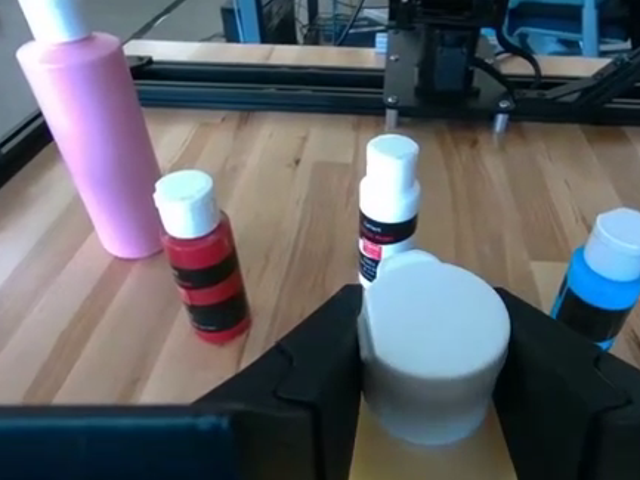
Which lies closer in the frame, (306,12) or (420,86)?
(420,86)

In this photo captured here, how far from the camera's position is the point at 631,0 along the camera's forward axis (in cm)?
161.0

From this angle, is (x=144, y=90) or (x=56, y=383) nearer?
(x=56, y=383)

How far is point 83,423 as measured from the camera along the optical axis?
0.122 ft

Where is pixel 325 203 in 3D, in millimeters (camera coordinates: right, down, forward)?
(6, -29, 378)

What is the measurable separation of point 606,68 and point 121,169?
43.6cm

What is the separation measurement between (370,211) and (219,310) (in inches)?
3.83

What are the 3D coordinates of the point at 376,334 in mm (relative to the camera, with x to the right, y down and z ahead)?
(10, 16, 81)

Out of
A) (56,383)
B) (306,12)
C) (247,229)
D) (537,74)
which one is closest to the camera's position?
(56,383)

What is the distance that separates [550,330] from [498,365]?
0.011m

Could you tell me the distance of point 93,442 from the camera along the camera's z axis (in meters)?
0.037

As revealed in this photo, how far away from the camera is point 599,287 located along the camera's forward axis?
0.201 m

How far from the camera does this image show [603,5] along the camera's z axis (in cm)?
164.1

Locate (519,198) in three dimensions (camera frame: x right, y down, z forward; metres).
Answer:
(0.161, -0.033, 0.370)

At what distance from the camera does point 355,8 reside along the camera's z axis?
2.667m

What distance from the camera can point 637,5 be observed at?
160.9 cm

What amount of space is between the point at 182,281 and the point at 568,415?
0.710 feet

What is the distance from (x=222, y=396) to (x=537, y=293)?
0.908 feet

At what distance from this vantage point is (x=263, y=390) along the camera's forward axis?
0.208ft

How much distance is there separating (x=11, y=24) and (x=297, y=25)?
7.912ft

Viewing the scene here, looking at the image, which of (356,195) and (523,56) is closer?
(356,195)

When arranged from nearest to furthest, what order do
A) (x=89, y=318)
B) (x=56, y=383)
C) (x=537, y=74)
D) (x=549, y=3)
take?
(x=56, y=383), (x=89, y=318), (x=537, y=74), (x=549, y=3)

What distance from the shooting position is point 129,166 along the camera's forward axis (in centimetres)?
30.0
